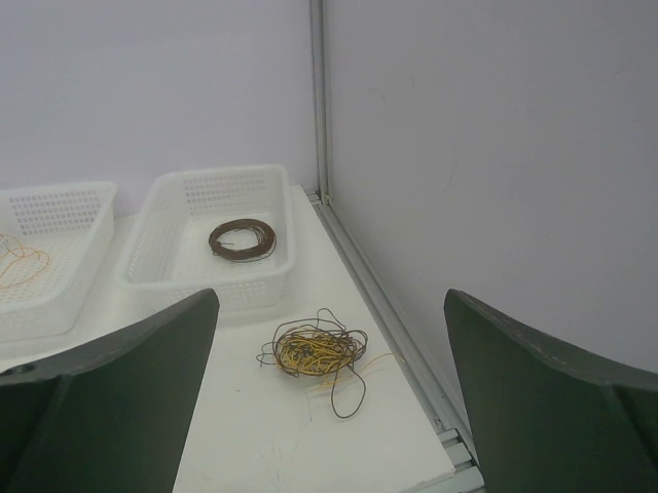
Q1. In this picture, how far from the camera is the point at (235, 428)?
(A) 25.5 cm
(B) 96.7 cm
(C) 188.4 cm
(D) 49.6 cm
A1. D

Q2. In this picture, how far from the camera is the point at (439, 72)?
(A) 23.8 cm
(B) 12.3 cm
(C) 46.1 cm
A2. C

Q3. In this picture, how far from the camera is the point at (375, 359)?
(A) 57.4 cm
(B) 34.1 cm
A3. A

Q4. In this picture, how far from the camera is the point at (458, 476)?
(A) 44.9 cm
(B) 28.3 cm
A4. A

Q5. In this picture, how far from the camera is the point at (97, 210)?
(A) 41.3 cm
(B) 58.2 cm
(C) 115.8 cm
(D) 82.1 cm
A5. D

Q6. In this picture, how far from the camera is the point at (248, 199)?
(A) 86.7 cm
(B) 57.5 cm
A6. A

